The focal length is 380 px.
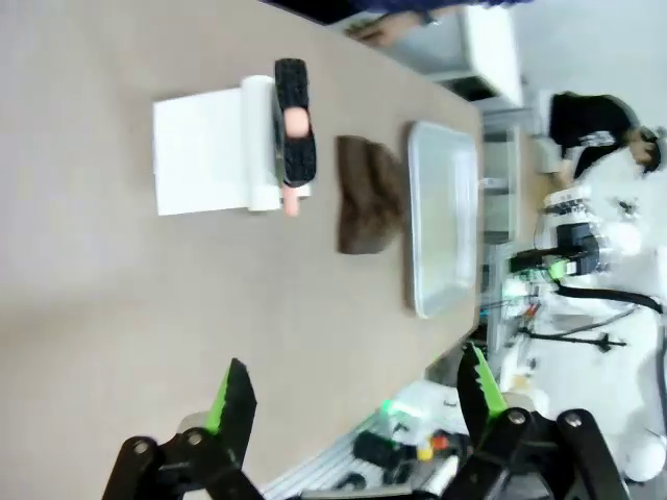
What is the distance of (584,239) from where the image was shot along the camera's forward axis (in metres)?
0.509

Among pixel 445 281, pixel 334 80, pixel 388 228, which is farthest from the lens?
pixel 445 281

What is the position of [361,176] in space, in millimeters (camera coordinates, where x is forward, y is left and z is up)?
(519, -28, 132)

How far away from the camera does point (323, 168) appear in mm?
469

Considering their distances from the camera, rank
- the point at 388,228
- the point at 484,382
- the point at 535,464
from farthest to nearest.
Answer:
1. the point at 388,228
2. the point at 484,382
3. the point at 535,464

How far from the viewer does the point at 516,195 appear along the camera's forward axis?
1812 mm

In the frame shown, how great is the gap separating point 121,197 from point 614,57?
12.596ft

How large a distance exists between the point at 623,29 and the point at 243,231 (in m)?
3.361

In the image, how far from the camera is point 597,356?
120.08 inches

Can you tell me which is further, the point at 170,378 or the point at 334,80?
the point at 334,80

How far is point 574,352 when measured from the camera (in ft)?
10.493

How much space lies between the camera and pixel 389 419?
91.2 centimetres

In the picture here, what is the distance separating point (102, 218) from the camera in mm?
266

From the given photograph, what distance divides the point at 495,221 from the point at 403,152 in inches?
97.43

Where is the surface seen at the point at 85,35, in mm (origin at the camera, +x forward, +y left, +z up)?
(221, 215, 198)

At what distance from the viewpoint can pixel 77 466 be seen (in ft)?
0.801

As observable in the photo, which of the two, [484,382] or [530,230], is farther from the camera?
[530,230]

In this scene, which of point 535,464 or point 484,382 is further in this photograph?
point 484,382

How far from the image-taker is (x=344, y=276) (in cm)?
52.6

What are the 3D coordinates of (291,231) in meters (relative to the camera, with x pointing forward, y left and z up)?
(0.438, 0.058, 0.045)

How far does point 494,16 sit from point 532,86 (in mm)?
2600

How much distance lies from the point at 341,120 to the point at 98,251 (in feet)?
1.164

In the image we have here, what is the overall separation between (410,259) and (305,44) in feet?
1.327
